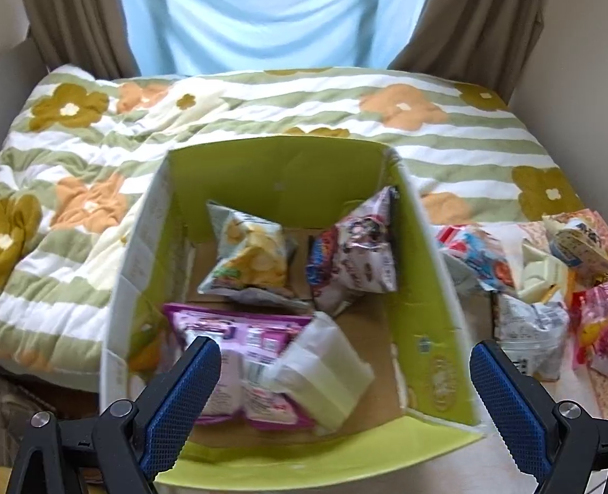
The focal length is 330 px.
Locate a green-lined cardboard box and estimate the distance from the camera (centimeters).

(x=421, y=267), 27 cm

Locate a white pack with one point.

(x=320, y=373)

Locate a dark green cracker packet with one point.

This photo doesn't show any dark green cracker packet.

